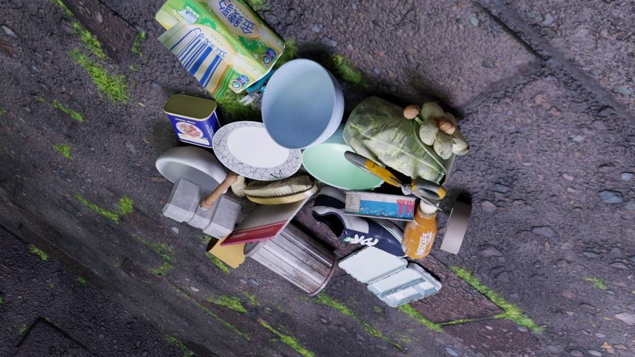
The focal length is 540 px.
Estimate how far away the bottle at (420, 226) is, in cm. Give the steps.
Edge pixels: (429, 204), (411, 258)
True size across the line of sight ≈ 11.1 cm
Size in pixels = √((429 − 411)² + (258 − 204)²) = 57 px
Depth = focal length × true size ÷ size in pixels = 540 × 11.1 ÷ 57 = 105.2 cm
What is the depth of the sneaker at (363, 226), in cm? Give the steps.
Edge pixels: (314, 199), (405, 255)
True size across the line of sight ≈ 22.6 cm
Size in pixels = √((405 − 314)² + (255 − 199)²) = 107 px
Depth = focal length × true size ÷ size in pixels = 540 × 22.6 ÷ 107 = 114.1 cm
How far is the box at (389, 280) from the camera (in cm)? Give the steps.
Edge pixels: (339, 263), (441, 286)
True size across the line of sight ≈ 25.1 cm
Size in pixels = √((441 − 339)² + (286 − 263)²) = 105 px
Depth = focal length × true size ÷ size in pixels = 540 × 25.1 ÷ 105 = 129.1 cm
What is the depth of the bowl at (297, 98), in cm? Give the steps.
Edge pixels: (302, 58), (302, 149)
True size across the line of sight ≈ 15.1 cm
Size in pixels = 149 − 58 = 91 px
Depth = focal length × true size ÷ size in pixels = 540 × 15.1 ÷ 91 = 89.6 cm
